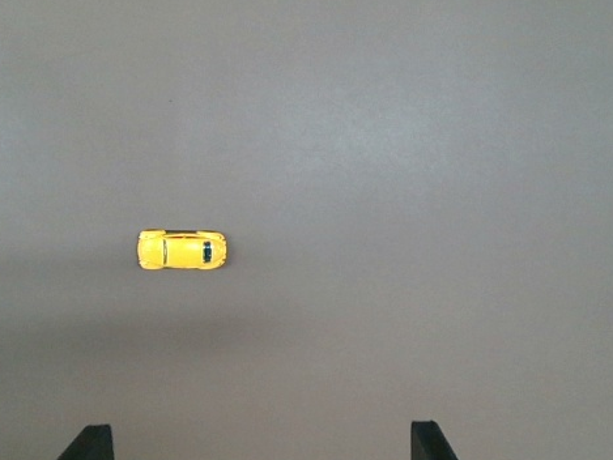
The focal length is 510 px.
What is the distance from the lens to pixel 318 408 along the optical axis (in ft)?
2.145

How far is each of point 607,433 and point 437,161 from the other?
0.439m

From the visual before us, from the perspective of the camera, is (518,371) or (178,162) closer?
(178,162)

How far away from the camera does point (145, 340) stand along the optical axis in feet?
2.077

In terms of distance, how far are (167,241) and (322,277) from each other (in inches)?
7.62

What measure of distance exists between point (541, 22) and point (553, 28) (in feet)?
0.052

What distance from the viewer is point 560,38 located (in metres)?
0.620

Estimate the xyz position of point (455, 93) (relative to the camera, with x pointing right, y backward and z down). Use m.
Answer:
(0.180, -0.621, -0.165)

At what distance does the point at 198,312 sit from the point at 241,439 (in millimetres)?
180

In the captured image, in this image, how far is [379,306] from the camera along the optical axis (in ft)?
2.112

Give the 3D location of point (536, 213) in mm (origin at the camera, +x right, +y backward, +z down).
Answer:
(290, -641, -20)

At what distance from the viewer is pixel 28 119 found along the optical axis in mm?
597

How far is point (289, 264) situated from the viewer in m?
0.632

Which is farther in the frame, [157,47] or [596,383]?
[596,383]

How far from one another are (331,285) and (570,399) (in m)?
0.359

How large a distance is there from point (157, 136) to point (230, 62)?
12.4cm

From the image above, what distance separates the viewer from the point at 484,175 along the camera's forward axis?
2.077 ft

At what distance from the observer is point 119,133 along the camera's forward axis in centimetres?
60.5

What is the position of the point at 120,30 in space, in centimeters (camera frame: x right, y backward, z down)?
(-21.8, -59.3, -23.3)

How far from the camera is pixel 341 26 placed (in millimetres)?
605
